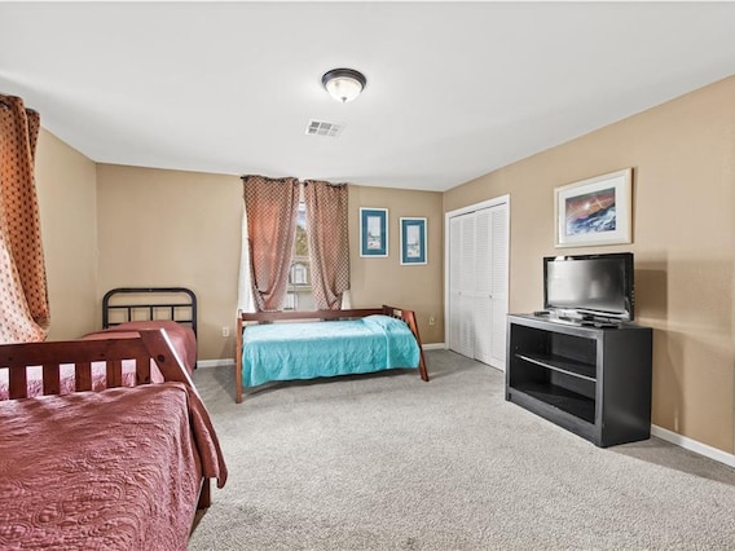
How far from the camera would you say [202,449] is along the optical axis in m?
1.61

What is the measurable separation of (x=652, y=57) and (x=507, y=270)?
2.26m

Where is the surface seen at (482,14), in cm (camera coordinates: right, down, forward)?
(51, -116, 161)

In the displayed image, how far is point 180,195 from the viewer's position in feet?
13.5

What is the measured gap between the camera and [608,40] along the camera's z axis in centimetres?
181

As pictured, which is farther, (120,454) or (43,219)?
(43,219)

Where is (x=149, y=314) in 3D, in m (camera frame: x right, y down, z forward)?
(-2.46, 0.44, 4.01)

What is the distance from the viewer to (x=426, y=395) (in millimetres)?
3333

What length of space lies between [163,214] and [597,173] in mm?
4319

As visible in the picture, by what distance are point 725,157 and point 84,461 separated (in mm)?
3378

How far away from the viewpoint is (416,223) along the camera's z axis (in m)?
5.09

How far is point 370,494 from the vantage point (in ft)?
6.10

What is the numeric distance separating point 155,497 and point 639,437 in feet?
9.49

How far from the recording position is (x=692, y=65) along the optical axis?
2027 mm

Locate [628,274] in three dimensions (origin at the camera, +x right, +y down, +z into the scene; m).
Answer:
(1.74, 0.00, 2.43)

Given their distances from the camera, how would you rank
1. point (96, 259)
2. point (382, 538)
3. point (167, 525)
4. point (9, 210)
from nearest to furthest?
point (167, 525) → point (382, 538) → point (9, 210) → point (96, 259)

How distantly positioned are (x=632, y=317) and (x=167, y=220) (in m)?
4.45

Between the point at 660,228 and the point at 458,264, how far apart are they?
8.18 feet

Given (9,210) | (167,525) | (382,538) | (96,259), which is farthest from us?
(96,259)

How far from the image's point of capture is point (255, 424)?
2690mm

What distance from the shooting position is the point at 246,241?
4.36 meters

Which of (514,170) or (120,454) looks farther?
(514,170)

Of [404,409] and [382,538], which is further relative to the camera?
[404,409]
